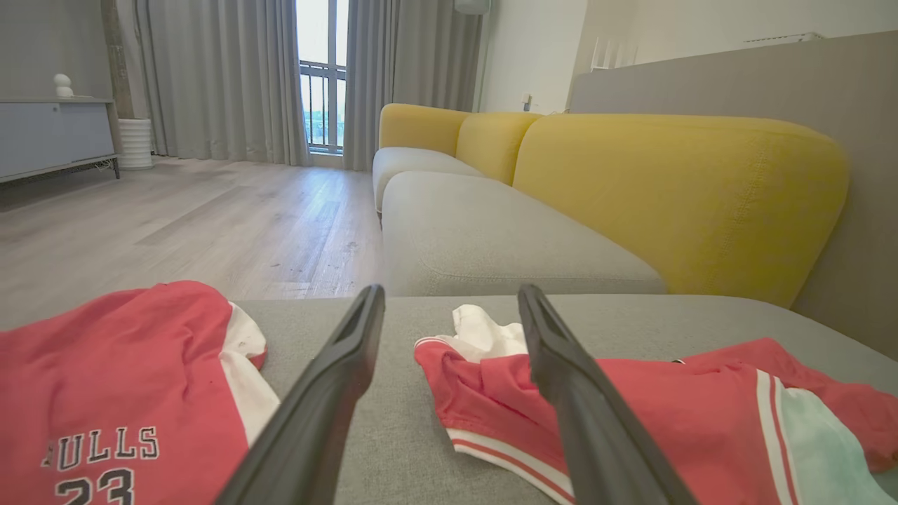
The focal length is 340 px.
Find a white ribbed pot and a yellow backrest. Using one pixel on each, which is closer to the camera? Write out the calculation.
White ribbed pot: at (135, 160), depth ≈ 239.4 cm
Yellow backrest: at (712, 191), depth ≈ 68.7 cm
Depths: 68.7 < 239.4
Closer: yellow backrest
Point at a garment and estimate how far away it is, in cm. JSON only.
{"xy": [744, 414], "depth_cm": 22.7}
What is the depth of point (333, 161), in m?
3.453
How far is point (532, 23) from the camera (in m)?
2.180
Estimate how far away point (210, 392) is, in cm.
23.4
